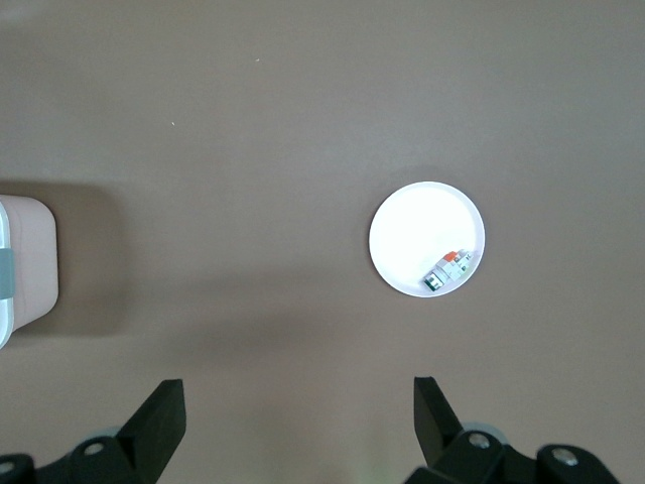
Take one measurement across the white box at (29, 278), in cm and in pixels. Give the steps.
Actual size: about 18.6 cm
Edge pixels: (29, 198), (29, 322)
Size in the image = 322 - 198 = 124 px
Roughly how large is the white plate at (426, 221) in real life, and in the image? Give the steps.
Actual size: about 18.4 cm
Edge pixels: (369, 239), (484, 239)
Size in the image = 484 - 369 = 115 px
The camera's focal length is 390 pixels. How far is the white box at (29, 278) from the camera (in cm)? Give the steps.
Distance from the camera = focal length * actual size / size in the image = 390 * 18.6 / 124 = 58.5 cm
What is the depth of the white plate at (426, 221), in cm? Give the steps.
Distance from the camera = focal length * actual size / size in the image = 390 * 18.4 / 115 = 62.4 cm
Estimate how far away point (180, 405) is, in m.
0.15
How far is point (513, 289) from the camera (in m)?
0.65
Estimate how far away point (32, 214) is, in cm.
57.3
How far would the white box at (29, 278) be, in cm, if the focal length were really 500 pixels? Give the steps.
Distance from the camera = focal length * actual size / size in the image = 500 * 18.6 / 124 = 75.0 cm
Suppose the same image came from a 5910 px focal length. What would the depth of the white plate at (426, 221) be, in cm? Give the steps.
Distance from the camera = focal length * actual size / size in the image = 5910 * 18.4 / 115 = 945.6 cm
